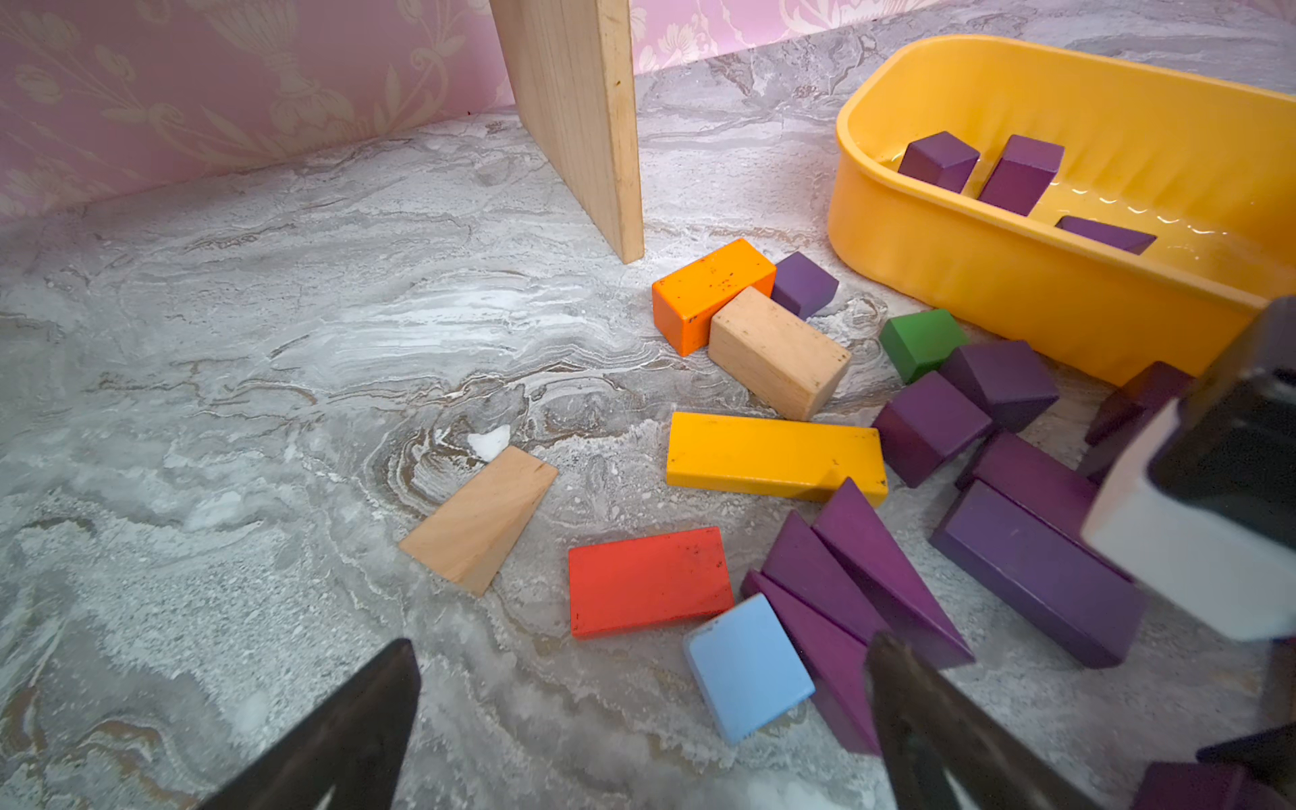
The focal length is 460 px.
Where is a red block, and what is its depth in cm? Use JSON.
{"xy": [649, 579], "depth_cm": 17.1}
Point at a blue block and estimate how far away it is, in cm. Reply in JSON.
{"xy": [746, 667], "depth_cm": 14.1}
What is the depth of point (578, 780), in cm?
15.3
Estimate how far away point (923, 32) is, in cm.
42.7
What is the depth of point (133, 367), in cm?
26.4
